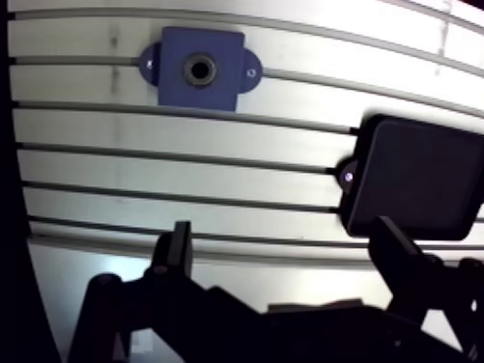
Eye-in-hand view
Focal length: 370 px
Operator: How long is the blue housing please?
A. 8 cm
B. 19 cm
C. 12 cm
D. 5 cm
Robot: C
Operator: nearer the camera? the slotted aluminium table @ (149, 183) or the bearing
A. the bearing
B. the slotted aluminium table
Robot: A
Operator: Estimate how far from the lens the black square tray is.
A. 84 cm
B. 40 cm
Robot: B
